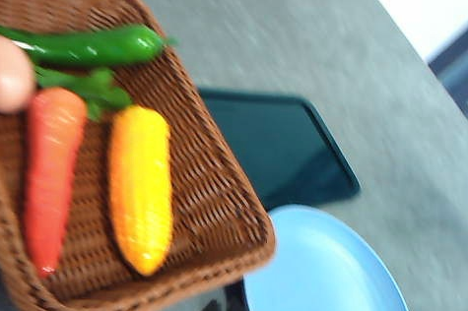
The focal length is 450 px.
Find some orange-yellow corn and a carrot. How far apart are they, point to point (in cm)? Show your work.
Orange-yellow corn: at (140, 190), depth ~ 31.6 cm
Carrot: at (49, 184), depth ~ 29.5 cm
Offset in the image plane ~ 5.5 cm
Depth offset = 31.6 - 29.5 = 2.1 cm
Distance = sqrt(offset in the image plane**2 + depth offset**2) = sqrt(5.5**2 + 2.1**2) = 5.9 cm
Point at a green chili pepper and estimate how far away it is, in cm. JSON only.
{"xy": [88, 46], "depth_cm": 37.9}
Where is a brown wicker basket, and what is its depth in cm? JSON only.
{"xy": [207, 214], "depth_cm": 37.1}
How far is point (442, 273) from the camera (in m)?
0.584
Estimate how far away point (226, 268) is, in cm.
30.7
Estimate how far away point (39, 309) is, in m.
0.227
